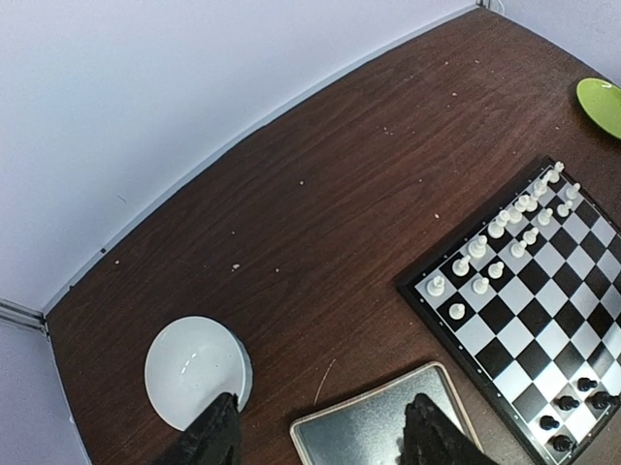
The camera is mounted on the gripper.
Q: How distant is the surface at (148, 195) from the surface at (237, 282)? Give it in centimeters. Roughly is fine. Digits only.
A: 23
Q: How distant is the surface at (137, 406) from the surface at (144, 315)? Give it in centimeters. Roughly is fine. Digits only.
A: 12
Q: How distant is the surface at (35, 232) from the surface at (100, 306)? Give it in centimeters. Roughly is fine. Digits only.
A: 16
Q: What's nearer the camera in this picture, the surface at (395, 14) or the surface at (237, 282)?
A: surface at (237, 282)
